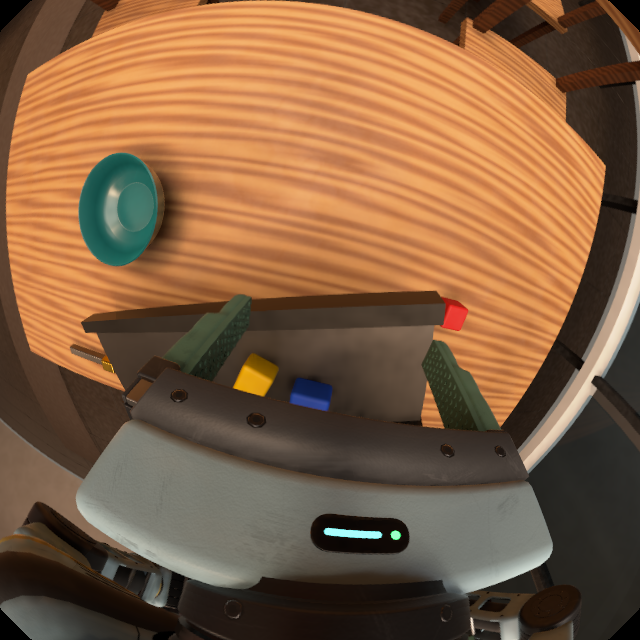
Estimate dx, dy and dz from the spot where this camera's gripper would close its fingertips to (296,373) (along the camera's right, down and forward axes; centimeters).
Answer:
(-3.6, 4.6, 10.3)

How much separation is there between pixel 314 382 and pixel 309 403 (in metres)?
0.024

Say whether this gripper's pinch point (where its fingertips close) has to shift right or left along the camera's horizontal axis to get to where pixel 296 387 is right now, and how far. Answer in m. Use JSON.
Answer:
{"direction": "left", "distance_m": 0.035}

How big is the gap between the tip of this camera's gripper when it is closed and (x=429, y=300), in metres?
0.082

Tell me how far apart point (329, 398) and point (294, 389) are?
3.4 cm

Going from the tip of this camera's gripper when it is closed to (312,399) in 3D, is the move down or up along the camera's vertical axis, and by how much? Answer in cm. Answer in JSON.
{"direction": "down", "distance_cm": 6.6}

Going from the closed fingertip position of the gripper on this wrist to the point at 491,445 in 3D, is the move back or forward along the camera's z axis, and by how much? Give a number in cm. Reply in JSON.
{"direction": "back", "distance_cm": 9.2}

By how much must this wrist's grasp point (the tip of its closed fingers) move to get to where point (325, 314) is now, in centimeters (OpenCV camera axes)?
(-0.9, -1.2, 4.7)

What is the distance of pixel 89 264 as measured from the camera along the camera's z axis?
0.305 metres

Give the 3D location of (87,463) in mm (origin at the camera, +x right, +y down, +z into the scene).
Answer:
(-3107, 1917, 2082)

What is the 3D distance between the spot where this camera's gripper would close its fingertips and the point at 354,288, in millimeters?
198

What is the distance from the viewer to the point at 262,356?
0.828 feet

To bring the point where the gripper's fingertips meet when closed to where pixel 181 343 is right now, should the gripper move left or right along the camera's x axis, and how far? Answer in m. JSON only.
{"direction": "left", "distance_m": 0.068}

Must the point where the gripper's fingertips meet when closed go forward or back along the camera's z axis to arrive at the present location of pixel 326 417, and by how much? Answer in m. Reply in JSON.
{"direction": "back", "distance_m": 0.090}

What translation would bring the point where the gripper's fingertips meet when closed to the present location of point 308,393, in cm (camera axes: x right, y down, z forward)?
(-2.4, 6.1, 8.4)

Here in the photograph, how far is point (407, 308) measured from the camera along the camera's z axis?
0.186m

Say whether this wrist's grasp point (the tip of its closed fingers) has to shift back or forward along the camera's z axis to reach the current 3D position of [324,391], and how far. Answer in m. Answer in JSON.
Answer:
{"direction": "forward", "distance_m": 0.090}

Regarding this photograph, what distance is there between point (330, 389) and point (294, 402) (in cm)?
3.7

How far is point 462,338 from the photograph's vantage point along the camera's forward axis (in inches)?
14.99

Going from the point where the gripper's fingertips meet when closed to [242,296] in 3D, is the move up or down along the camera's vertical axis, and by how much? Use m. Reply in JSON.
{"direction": "up", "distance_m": 0.021}
